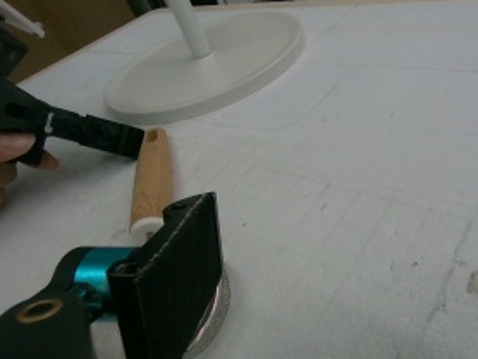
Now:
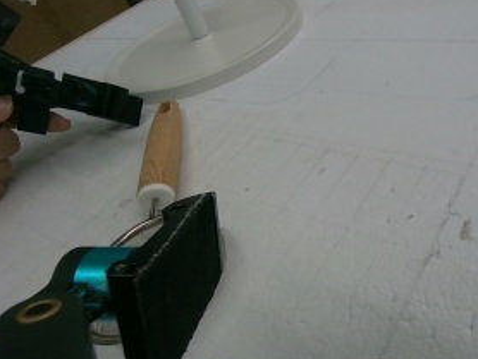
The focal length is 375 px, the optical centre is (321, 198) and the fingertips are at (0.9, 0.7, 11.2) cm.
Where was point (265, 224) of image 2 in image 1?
[263, 264]
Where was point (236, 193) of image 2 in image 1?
[234, 228]
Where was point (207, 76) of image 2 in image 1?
[208, 98]
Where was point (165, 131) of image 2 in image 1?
[155, 161]
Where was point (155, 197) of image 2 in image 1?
[149, 231]
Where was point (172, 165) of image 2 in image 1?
[166, 197]
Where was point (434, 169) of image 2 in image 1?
[440, 211]
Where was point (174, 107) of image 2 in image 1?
[162, 135]
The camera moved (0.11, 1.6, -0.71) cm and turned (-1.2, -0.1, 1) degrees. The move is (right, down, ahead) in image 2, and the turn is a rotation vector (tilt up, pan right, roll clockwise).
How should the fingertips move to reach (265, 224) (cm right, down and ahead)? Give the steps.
Match in image 1: (263, 264)
Lens distortion: small
With the camera's turn undone = (263, 264) rotated by (1.2, 0.1, -1) degrees = (265, 257)
Disparity in y = 257 - 224 = 33 px
Pixels from centre = 257 - 198 = 59 px
Depth = (focal length * move down - pixels from centre * move ahead) / disparity = (375 * 1.6 - 59 * (-0.71)) / 33 = (600 - (-41.89)) / 33 = 641.89 / 33 = 19.5 cm
Right of the camera = (x - centre x) * depth / focal length = (265 - 321) * 19.5 / 375 = -2.9 cm
Down from the camera = (y - centre y) * depth / focal length = (224 - 198) * 19.5 / 375 = 1.4 cm
Offset = (right, down, depth) - fingertips = (-2.9, 1.4, 19.5) - (0.9, 0.7, 11.2) = (-3.8, 0.7, 8.3) cm
If I closed now, would that point be between the fingertips? no
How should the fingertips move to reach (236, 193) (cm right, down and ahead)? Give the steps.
Match in image 1: (234, 228)
Lens distortion: small
With the camera's turn undone = (234, 228) rotated by (1.2, 0.1, -1) degrees = (235, 222)
Disparity in y = 222 - 193 = 29 px
Pixels from centre = 222 - 198 = 24 px
Depth = (focal length * move down - pixels from centre * move ahead) / disparity = (375 * 1.6 - 24 * (-0.71)) / 29 = (600 - (-17.04)) / 29 = 617.04 / 29 = 21.3 cm
Right of the camera = (x - centre x) * depth / focal length = (236 - 321) * 21.3 / 375 = -4.8 cm
Down from the camera = (y - centre y) * depth / focal length = (193 - 198) * 21.3 / 375 = -0.3 cm
Offset = (right, down, depth) - fingertips = (-4.8, -0.3, 21.3) - (0.9, 0.7, 11.2) = (-5.7, -1.0, 10.1) cm
If I closed now, would that point be between the fingertips? no
